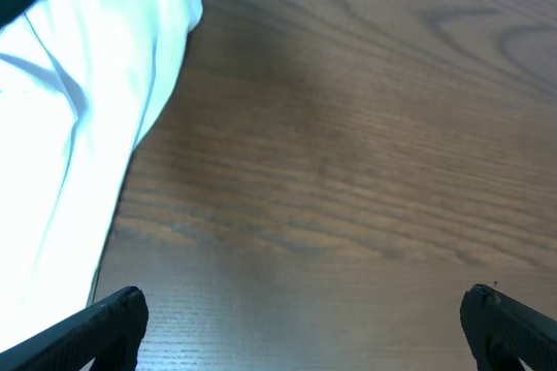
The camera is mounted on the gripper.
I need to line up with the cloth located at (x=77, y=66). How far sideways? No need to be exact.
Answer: left: 6 inches
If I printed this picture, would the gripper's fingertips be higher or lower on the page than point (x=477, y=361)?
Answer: higher
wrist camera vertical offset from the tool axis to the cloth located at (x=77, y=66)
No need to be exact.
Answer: up: 2 inches
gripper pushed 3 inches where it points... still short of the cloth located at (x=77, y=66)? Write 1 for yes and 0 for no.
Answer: 1
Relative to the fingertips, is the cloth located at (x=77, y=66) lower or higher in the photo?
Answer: higher
